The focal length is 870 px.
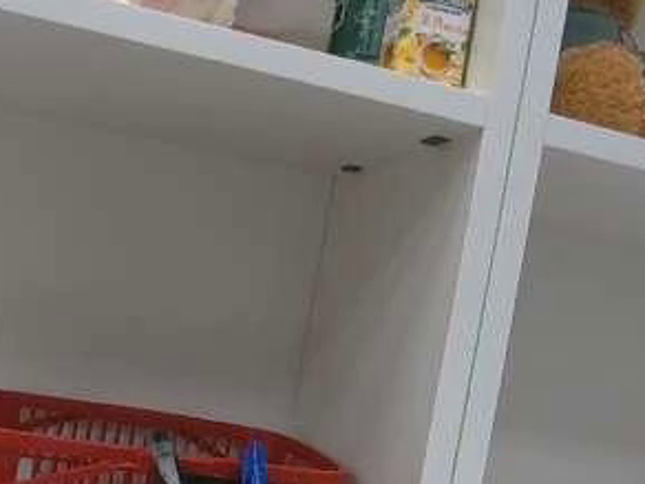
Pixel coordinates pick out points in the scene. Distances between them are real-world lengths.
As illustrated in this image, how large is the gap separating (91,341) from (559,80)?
0.376 meters

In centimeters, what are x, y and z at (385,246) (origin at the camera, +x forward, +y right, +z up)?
(59.2, 4.1, -0.4)

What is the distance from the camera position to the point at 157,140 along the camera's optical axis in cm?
66.7

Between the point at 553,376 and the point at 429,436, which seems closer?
the point at 429,436

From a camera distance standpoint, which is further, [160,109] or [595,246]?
[595,246]

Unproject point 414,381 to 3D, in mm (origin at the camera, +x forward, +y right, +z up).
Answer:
(510, 53, -82)

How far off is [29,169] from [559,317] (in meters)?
0.471

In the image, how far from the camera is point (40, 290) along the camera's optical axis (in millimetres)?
638

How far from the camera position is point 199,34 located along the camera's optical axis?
44.5cm

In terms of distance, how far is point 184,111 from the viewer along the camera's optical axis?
1.850 ft

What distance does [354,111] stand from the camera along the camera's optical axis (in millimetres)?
505

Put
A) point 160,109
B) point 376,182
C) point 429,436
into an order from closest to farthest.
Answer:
point 429,436 → point 160,109 → point 376,182

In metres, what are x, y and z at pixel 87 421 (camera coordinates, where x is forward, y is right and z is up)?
(0.634, -0.179, -0.136)

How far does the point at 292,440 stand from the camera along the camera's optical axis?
65.4 cm

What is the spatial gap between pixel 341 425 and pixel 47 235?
10.31 inches

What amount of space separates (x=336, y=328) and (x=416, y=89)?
0.728 ft

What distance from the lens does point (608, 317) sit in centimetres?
80.5

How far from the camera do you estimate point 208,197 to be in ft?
2.244

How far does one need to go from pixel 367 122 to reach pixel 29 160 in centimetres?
27.1

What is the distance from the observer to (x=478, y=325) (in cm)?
49.1

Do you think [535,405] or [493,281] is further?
[535,405]

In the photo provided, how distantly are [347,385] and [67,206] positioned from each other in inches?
9.87

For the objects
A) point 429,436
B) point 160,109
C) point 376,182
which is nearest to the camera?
point 429,436
